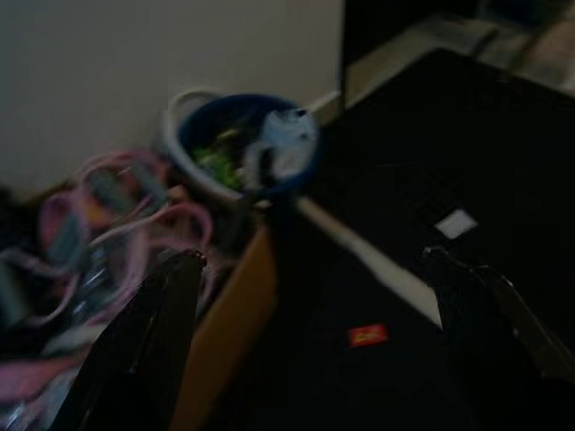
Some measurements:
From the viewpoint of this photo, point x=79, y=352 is 51.9cm away.
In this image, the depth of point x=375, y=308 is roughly 89.5cm.
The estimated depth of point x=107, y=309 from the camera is 57.4cm.
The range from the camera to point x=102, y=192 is 63.2cm.
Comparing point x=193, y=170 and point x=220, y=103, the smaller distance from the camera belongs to point x=193, y=170.
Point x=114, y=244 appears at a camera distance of 59.4cm.
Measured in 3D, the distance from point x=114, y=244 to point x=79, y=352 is 16.2cm.
